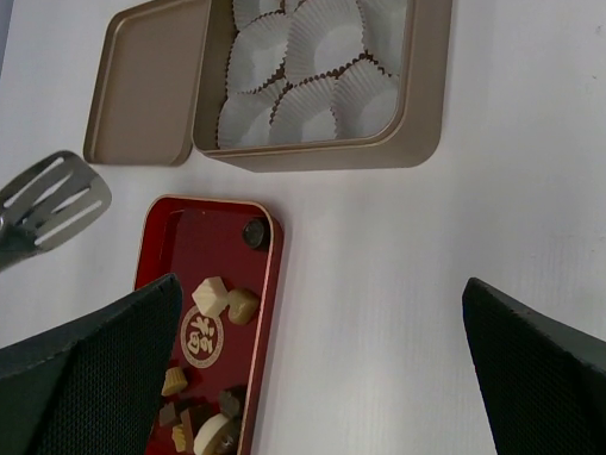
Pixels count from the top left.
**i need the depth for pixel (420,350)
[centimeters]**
Maybe 29.5 cm.

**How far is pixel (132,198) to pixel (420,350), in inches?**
13.9 in or so.

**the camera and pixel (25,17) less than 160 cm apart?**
Yes

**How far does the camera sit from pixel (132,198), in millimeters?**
Around 511 mm.

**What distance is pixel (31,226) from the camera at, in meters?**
The camera is 0.278 m from pixel (31,226).

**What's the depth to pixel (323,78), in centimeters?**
Approximately 33.6 cm.

